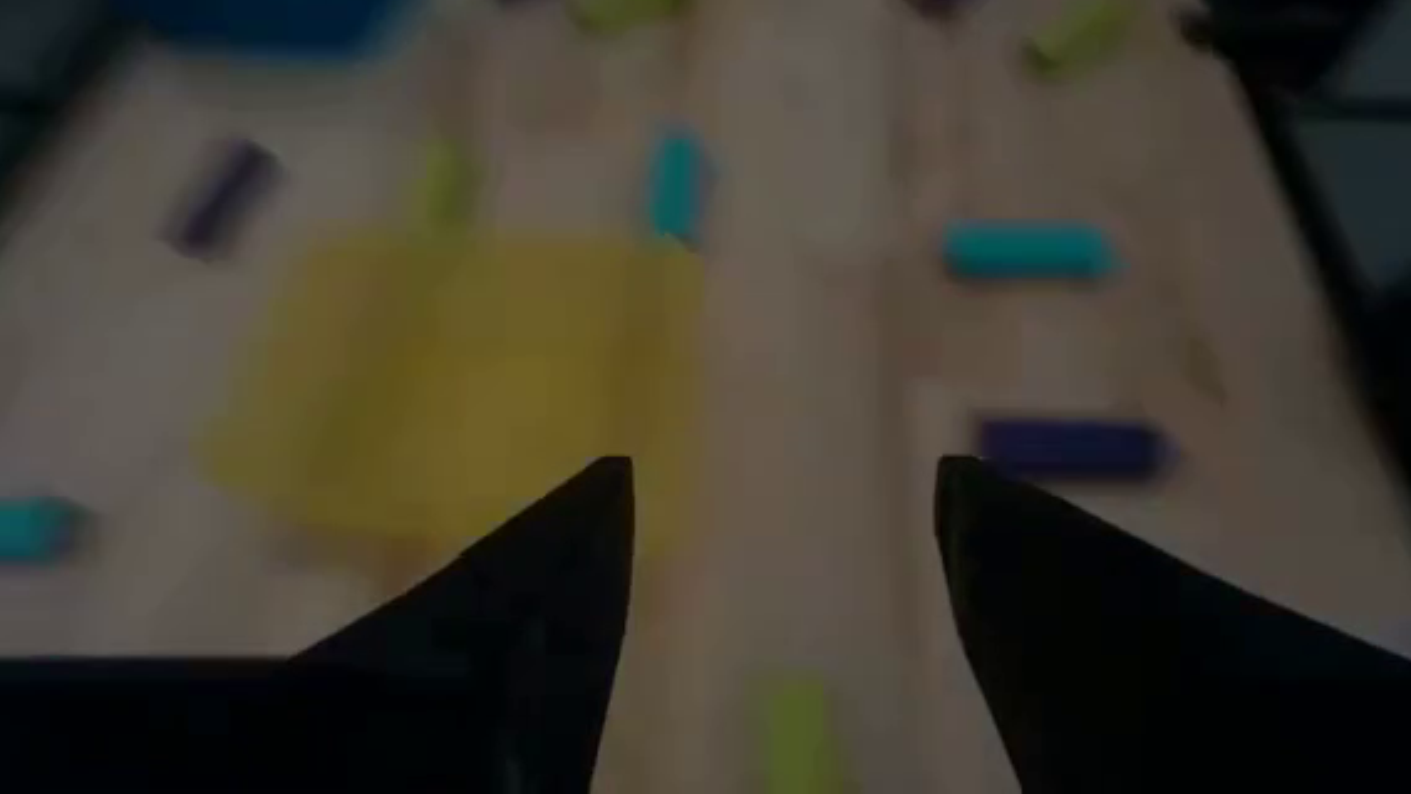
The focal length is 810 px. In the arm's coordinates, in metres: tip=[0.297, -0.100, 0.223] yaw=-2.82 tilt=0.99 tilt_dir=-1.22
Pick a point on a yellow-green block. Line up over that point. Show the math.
Yellow-green block: pixel (799, 735)
Going straight down, the gripper lands at: (763, 777)
Error right in the picture ≈ 0.014 m
Error up in the picture ≈ 0.012 m
Picture right, in the arm's axes = (cos(yaw), sin(yaw)) = (cos(-2.82), sin(-2.82)) = (-0.949, -0.316)
Picture up, in the arm's axes = (-sin(yaw), cos(yaw)) = (0.316, -0.949)
Move = error right × picture right + error up × picture up = 0.014 × (-0.949, -0.316) + 0.012 × (0.316, -0.949) = (-0.009, -0.016) m
Target = tip + move = (0.297, -0.100) + (-0.009, -0.016) = (0.288, -0.116) m
Distance to move = √((-0.009)² + (-0.016)²) = 0.018 m
Already lined up (within 0.02 m)? 0.018 < 0.02, so yes
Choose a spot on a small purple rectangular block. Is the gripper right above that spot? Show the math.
Small purple rectangular block: pixel (1037, 447)
Going straight down, the gripper lands at: (763, 777)
Error right in the picture ≈ 0.119 m
Error up in the picture ≈ 0.121 m
Picture right, in the arm's axes = (cos(yaw), sin(yaw)) = (cos(-2.82), sin(-2.82)) = (-0.949, -0.316)
Picture up, in the arm's axes = (-sin(yaw), cos(yaw)) = (0.316, -0.949)
Move = error right × picture right + error up × picture up = 0.119 × (-0.949, -0.316) + 0.121 × (0.316, -0.949) = (-0.075, -0.152) m
Target = tip + move = (0.297, -0.100) + (-0.075, -0.152) = (0.222, -0.252) m
Distance to move = √((-0.075)² + (-0.152)²) = 0.169 m
Lined up (within 0.02 m)? 0.169 ≥ 0.02, so no
